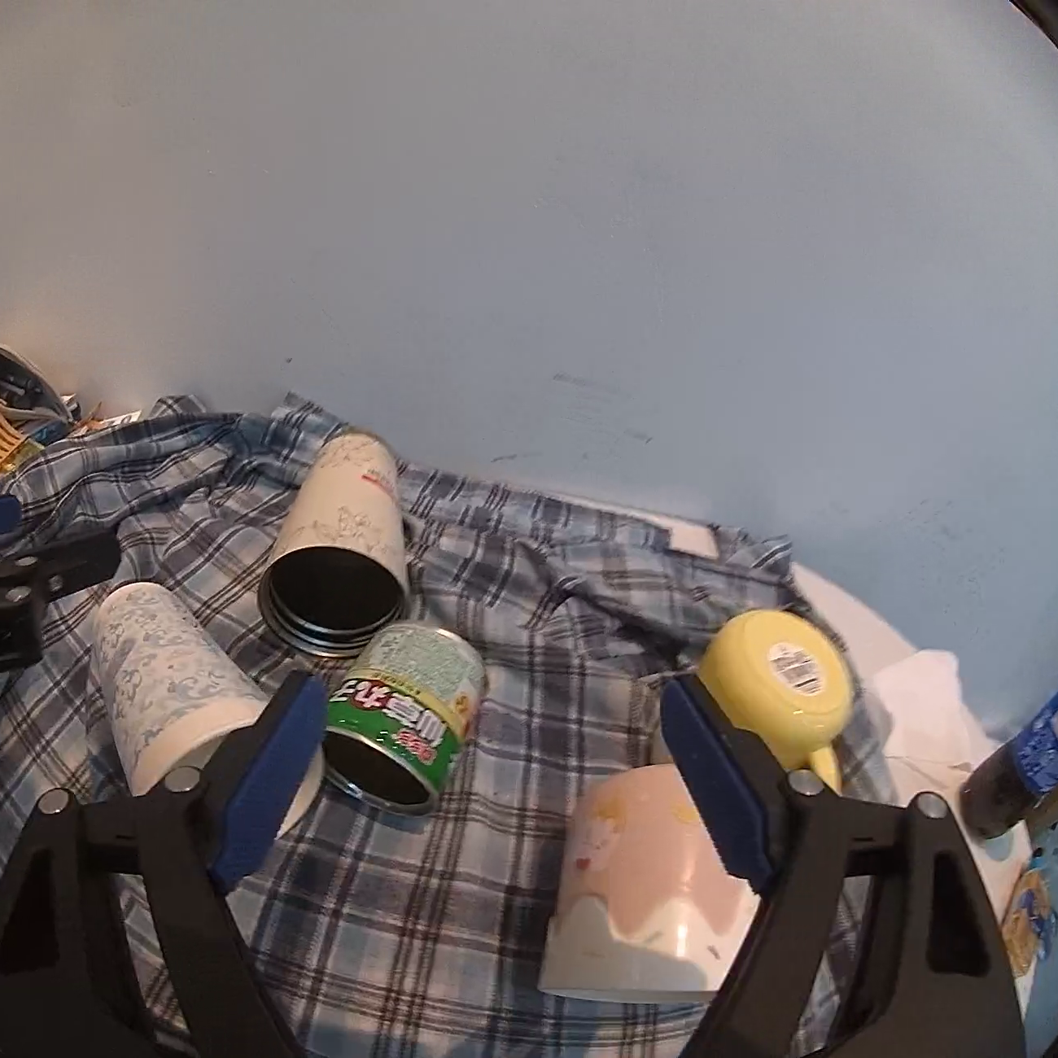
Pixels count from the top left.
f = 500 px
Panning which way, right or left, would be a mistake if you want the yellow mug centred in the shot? Left
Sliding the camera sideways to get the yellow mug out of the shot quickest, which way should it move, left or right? Left
